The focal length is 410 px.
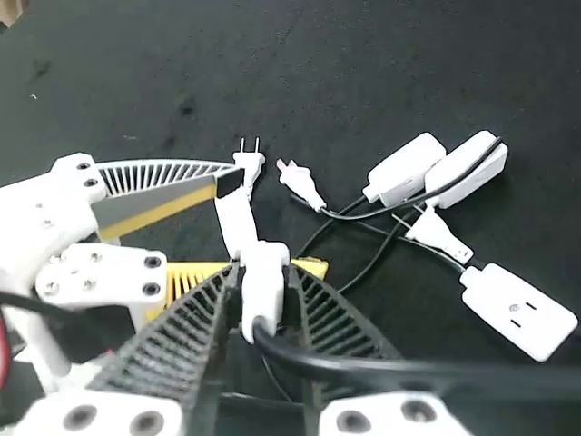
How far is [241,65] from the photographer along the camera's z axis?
369mm

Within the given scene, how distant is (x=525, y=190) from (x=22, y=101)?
0.492 metres

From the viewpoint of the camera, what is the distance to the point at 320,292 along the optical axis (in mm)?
112

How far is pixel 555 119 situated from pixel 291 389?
23.7 centimetres

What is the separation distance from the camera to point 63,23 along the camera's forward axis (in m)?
0.487

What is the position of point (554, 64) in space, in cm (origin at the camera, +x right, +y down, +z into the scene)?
(18.1, -10.0, 27.8)

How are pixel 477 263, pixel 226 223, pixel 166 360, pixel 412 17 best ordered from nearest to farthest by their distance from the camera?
pixel 166 360 → pixel 477 263 → pixel 226 223 → pixel 412 17

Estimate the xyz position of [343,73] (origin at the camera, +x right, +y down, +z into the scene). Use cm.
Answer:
(4.7, -11.1, 33.0)

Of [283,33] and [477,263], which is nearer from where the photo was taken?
[477,263]

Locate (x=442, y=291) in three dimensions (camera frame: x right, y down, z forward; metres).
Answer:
(0.094, 0.047, 0.247)

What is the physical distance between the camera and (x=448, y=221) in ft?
0.856

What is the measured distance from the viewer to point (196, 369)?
86 millimetres

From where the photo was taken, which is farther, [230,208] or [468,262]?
[230,208]

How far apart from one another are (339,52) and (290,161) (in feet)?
0.342

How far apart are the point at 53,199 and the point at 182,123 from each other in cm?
23.0

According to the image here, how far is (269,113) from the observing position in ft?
1.112

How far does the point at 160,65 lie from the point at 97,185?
0.283m

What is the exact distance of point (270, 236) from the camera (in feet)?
0.969

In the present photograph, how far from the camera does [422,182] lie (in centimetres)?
26.8

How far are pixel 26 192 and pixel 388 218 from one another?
204 mm

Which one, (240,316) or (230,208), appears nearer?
(240,316)

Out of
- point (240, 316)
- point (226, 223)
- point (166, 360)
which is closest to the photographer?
point (166, 360)

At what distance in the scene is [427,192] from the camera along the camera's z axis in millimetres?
263
